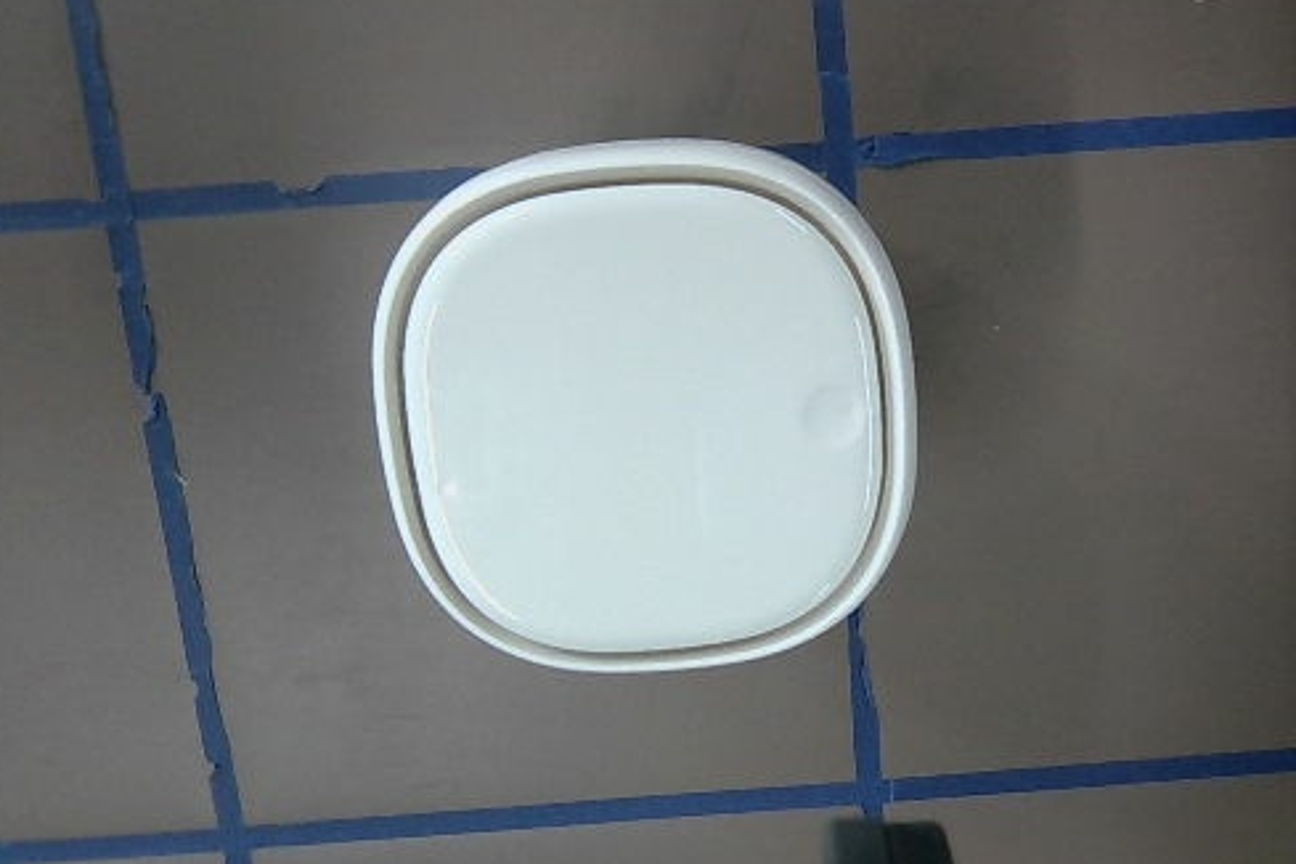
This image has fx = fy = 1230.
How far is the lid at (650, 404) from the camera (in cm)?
30.1
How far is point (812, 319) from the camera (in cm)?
29.3
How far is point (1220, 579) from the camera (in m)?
0.459
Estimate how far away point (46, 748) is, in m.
0.460
